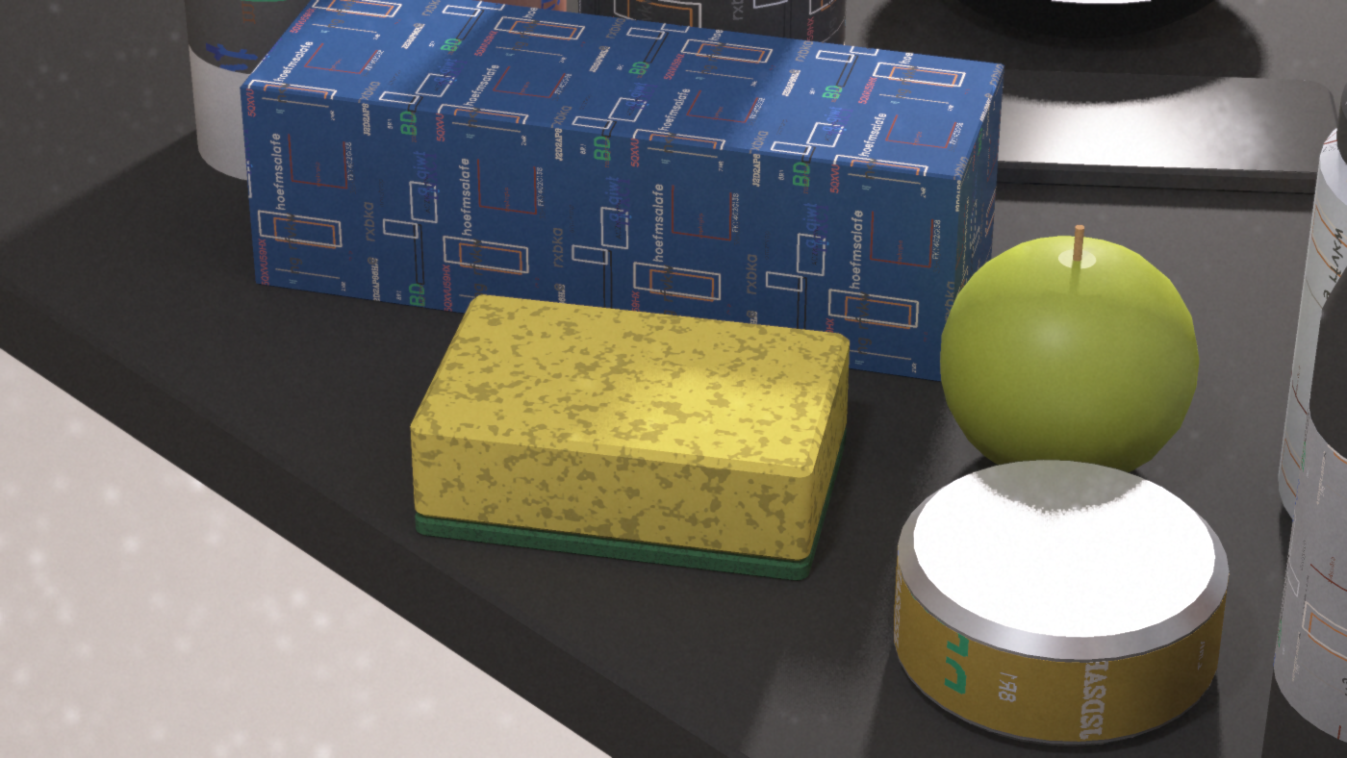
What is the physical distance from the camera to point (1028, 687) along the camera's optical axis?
0.780 m

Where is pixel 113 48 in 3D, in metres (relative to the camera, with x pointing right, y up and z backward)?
(-0.199, 0.118, -1.116)

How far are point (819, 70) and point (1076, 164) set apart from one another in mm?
121

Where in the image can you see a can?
[1059,602]

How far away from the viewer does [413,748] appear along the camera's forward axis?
6.597ft

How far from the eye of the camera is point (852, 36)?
1.125 metres

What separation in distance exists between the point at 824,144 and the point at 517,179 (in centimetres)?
9.4

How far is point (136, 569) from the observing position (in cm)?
217.1

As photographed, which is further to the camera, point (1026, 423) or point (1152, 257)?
point (1152, 257)

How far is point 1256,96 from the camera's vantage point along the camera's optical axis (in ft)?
3.510

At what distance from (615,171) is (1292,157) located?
247 mm

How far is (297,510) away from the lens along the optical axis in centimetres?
90.3

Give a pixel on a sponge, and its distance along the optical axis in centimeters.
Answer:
(633, 437), 84.4 centimeters

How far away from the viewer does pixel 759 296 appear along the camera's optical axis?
0.935m

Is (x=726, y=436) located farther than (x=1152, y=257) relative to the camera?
No

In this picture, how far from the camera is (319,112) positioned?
940 mm

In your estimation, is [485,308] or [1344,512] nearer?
[1344,512]

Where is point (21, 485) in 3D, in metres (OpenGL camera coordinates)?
(-0.469, -0.076, -2.256)

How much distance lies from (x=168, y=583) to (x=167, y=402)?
4.089ft
